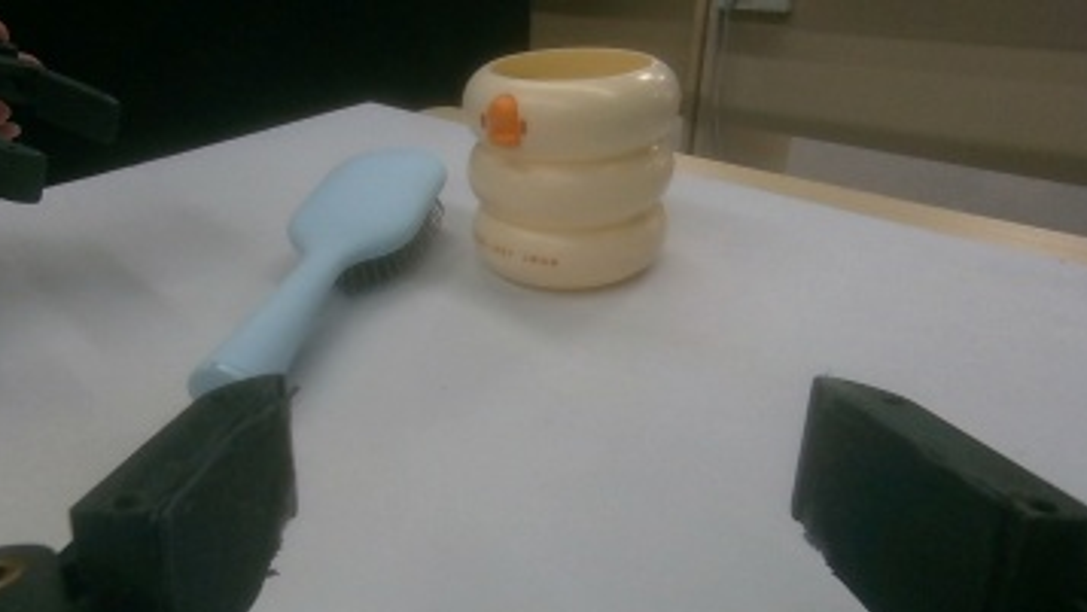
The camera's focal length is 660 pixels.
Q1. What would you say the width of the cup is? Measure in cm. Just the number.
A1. 9.7

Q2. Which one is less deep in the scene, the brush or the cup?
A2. cup

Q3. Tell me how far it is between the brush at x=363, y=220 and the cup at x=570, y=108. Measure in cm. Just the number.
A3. 11.6

